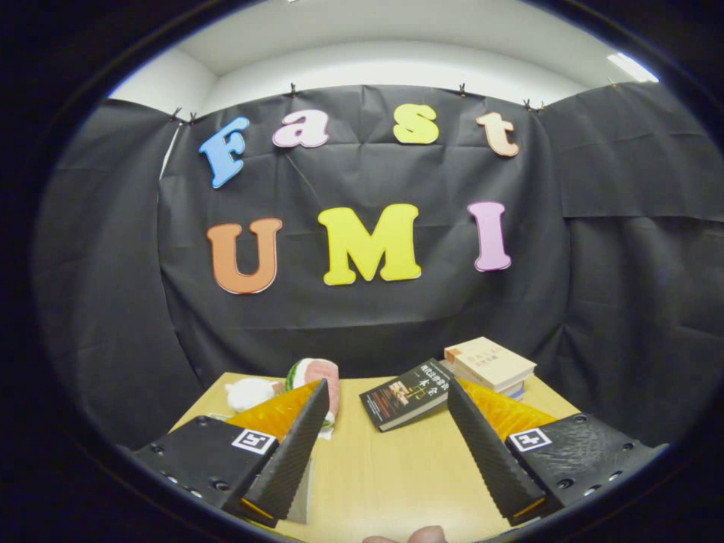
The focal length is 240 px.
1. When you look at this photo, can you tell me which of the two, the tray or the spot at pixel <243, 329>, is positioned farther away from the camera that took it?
Tray not visible.
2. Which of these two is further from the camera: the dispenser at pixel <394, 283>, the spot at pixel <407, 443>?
Not in view.
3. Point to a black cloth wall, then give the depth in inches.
<373, 317>, 34.1 inches
